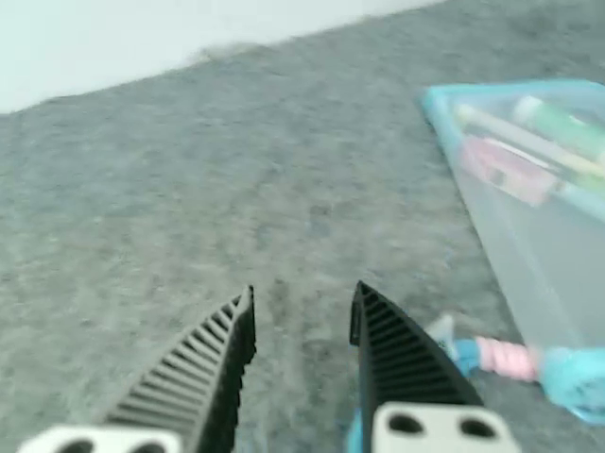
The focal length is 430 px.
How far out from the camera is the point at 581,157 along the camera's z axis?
262mm

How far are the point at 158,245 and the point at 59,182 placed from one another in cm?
10.7

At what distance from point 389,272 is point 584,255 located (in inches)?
3.92

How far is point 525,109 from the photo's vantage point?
29.4 cm

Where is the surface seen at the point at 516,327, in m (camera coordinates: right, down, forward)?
(0.100, 0.048, 0.201)

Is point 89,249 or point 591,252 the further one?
point 89,249

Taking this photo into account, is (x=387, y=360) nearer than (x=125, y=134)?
Yes

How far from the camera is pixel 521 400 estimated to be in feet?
0.594

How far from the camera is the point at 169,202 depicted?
11.04 inches

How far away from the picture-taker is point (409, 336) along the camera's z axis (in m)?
0.109

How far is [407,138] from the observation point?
29.3 centimetres

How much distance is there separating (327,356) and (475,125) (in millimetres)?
191

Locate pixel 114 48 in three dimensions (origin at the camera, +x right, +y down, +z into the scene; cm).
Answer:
(-16.0, -15.2, 36.5)

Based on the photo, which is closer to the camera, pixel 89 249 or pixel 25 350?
pixel 25 350

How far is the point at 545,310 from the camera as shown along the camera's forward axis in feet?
0.671

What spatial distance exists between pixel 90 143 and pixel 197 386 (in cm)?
29.6

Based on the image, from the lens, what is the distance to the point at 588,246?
0.734 feet

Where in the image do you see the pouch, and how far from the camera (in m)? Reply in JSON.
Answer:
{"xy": [534, 245], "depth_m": 0.228}
